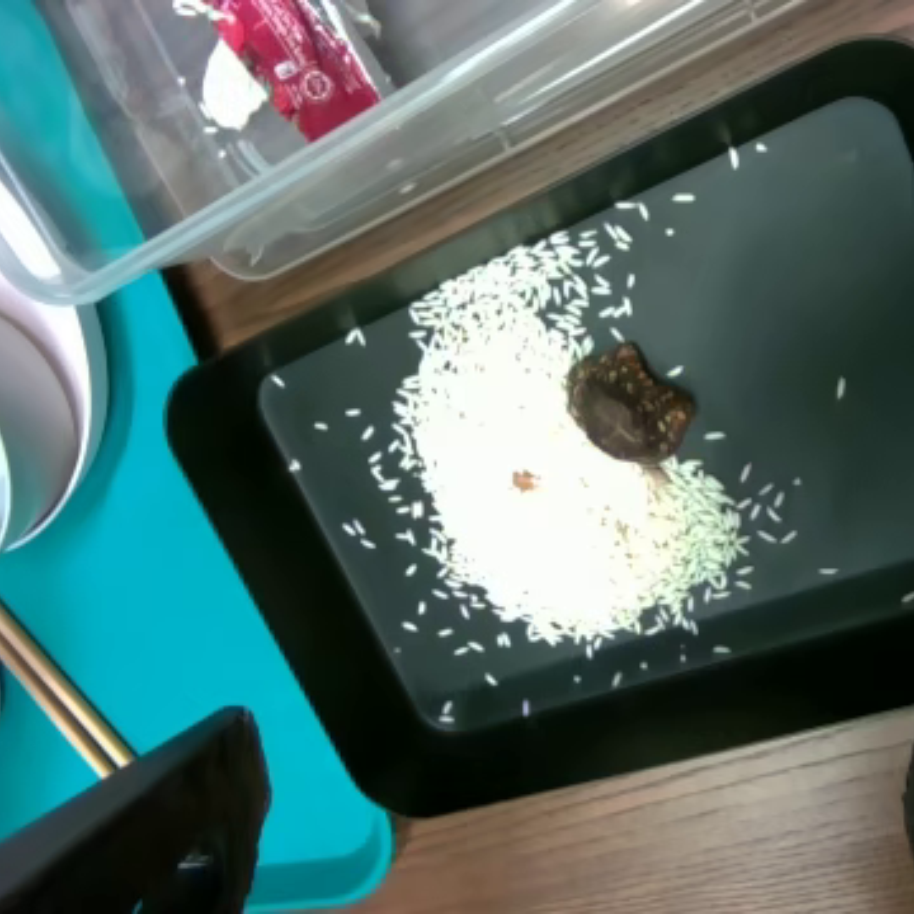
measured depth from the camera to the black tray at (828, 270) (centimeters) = 25.8
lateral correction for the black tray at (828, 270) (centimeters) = 7.6 right
